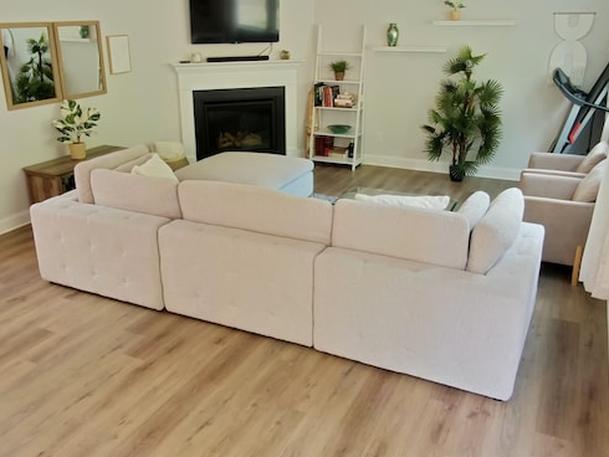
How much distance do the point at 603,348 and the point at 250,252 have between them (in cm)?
207

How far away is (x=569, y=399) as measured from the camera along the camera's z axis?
2688 mm

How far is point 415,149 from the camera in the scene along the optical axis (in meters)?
6.69

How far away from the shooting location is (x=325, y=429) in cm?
249

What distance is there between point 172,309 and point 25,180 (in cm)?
242

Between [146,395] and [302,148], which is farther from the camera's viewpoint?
[302,148]

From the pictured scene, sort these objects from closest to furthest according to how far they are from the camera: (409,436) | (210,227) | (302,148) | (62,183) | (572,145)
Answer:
(409,436)
(210,227)
(62,183)
(572,145)
(302,148)

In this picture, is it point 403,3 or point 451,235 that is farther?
point 403,3

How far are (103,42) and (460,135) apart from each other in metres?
3.92

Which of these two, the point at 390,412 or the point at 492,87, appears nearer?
the point at 390,412

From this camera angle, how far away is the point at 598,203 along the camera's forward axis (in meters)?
2.91

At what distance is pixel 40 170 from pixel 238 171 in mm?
1758

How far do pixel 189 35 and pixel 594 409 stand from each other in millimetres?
5410

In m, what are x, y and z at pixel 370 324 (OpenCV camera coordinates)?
(0.34, 0.49, 2.81)

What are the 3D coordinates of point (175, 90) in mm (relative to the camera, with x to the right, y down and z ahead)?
(-1504, -1621, 6237)

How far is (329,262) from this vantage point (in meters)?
2.81

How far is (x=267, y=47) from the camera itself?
259 inches

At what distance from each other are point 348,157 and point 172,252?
4.01 metres

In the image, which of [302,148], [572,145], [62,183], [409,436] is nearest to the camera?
[409,436]

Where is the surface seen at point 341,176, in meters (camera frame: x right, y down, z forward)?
(0.44, -0.62, 6.47)

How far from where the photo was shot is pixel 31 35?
468 cm

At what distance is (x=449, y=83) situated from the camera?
616 centimetres

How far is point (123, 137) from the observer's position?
5.84m
